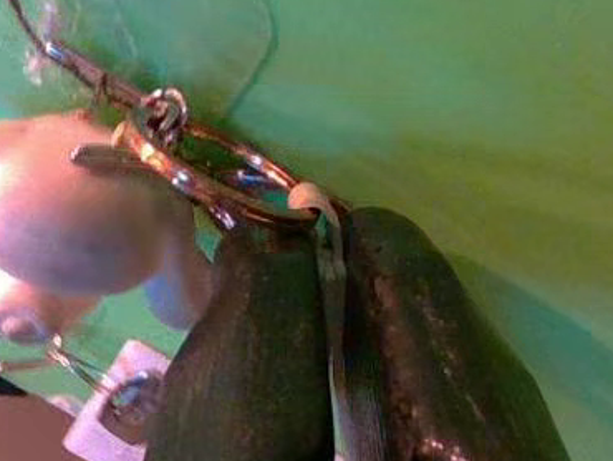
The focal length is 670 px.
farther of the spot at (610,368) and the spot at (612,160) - the spot at (610,368)
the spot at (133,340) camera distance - 142 mm
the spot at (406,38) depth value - 77 mm
